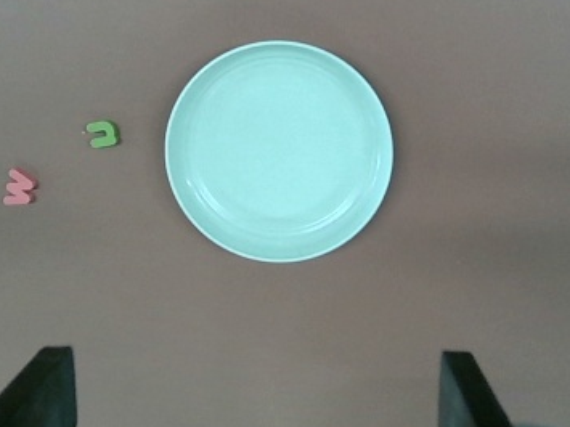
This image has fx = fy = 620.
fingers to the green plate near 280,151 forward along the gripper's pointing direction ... 39.9 centimetres.
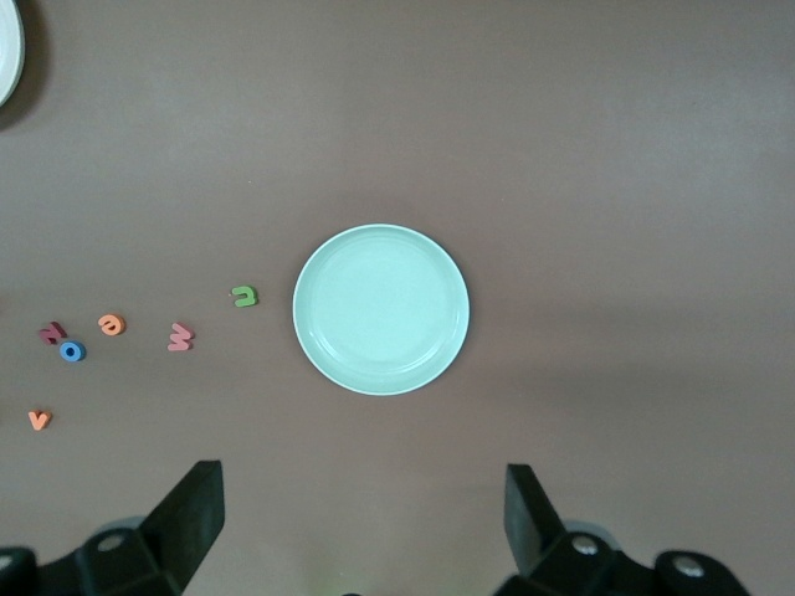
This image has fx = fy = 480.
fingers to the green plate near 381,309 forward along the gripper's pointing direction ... 39.9 centimetres.
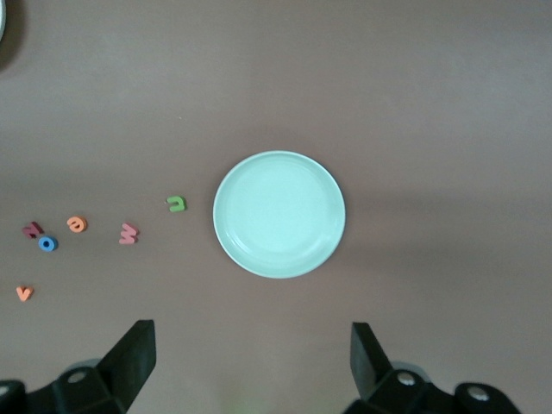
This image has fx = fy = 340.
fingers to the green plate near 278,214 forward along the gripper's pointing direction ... 36.1 centimetres.
